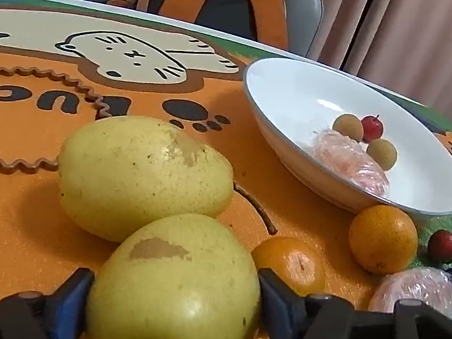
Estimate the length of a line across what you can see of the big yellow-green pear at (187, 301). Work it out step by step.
Real size ≈ 5.2 cm
Edge pixels: (87, 301), (258, 301)
Apparent size = 258 − 87 = 171 px
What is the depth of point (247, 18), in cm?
72.3
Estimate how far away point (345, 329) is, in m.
0.083
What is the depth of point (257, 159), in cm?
29.3
